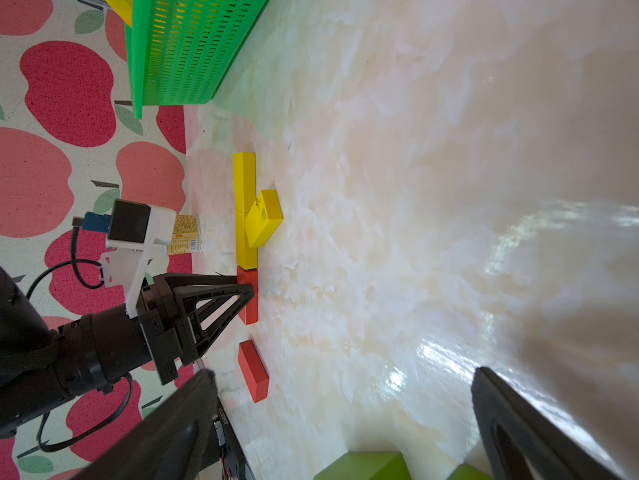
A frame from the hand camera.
[request] Estimate the gripper-frame move that brings the fingertips to the green building block at (356, 461). (in metres) Answer in JSON. Positive means right and down and forward.
[reply] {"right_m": 0.010, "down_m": 0.105, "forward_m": 0.028}
[request] how far r the fingers from the red block at (257, 379)
(in metres) Answer in JSON.
[reply] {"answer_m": 0.249}
